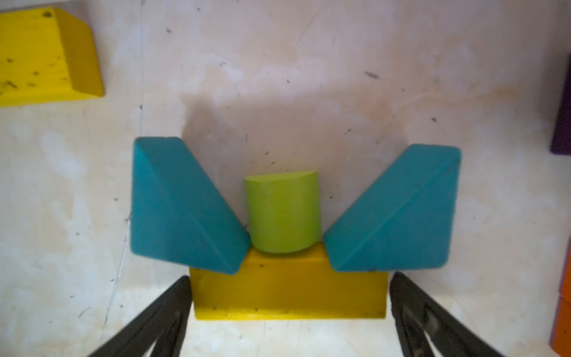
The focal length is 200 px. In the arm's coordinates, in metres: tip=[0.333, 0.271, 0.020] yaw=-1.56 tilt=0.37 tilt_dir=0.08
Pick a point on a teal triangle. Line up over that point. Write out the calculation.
Teal triangle: at (187, 228)
Going straight down, the gripper lands at: (287, 290)
Error right in the picture ≈ -0.037 m
Error up in the picture ≈ 0.034 m
Picture right, in the arm's axes = (cos(yaw), sin(yaw)) = (cos(-1.56), sin(-1.56)) = (0.011, -1.000)
Picture up, in the arm's axes = (-sin(yaw), cos(yaw)) = (1.000, 0.011)
Move = error right × picture right + error up × picture up = -0.037 × (0.011, -1.000) + 0.034 × (1.000, 0.011) = (0.034, 0.037) m
New position = tip + move = (0.333, 0.271) + (0.034, 0.037) = (0.367, 0.308) m
Length of the move = √(0.034² + 0.037²) = 0.050 m
Lined up to begin with (within 0.02 m)? 0.050 ≥ 0.02, so no
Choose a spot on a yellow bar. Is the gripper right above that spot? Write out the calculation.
Yellow bar: at (284, 286)
Going straight down, the gripper lands at: (287, 290)
Error right in the picture ≈ -0.001 m
Error up in the picture ≈ 0.004 m
Picture right, in the arm's axes = (cos(yaw), sin(yaw)) = (cos(-1.56), sin(-1.56)) = (0.011, -1.000)
Picture up, in the arm's axes = (-sin(yaw), cos(yaw)) = (1.000, 0.011)
Move = error right × picture right + error up × picture up = -0.001 × (0.011, -1.000) + 0.004 × (1.000, 0.011) = (0.004, 0.001) m
New position = tip + move = (0.333, 0.271) + (0.004, 0.001) = (0.337, 0.272) m
Length of the move = √(0.004² + 0.001²) = 0.004 m
Lined up (within 0.02 m)? 0.004 < 0.02, so yes
